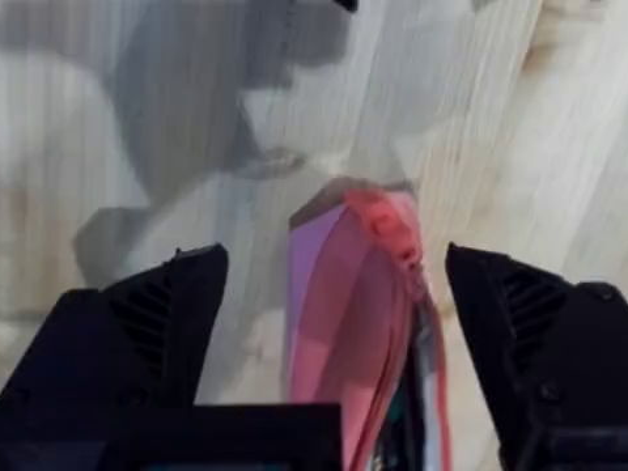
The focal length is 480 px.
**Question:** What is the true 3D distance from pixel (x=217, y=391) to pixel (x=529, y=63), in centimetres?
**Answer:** 27.4 cm

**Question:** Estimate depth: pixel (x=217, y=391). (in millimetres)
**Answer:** 307 mm

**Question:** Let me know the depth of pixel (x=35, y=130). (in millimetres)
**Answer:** 223 mm

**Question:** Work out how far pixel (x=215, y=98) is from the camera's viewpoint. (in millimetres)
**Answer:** 237 mm

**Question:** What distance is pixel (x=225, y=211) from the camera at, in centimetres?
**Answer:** 26.1 cm

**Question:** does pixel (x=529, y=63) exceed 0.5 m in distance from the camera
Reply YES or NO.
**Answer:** NO

